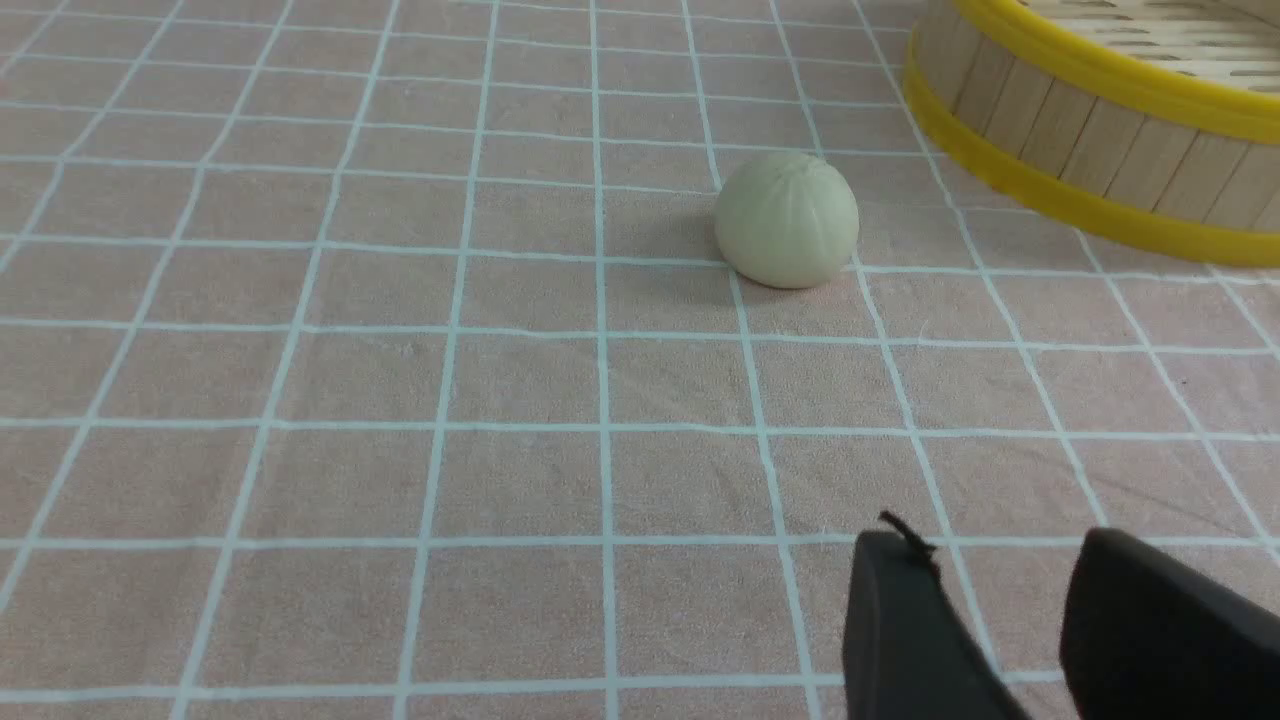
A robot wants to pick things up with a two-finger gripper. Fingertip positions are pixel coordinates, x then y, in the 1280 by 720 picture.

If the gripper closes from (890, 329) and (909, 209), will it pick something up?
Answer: No

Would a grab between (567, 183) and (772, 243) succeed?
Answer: No

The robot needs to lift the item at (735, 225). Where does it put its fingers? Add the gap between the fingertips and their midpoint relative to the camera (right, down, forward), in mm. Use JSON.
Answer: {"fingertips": [[673, 213], [888, 273]], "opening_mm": 78, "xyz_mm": [47, -45, 318]}

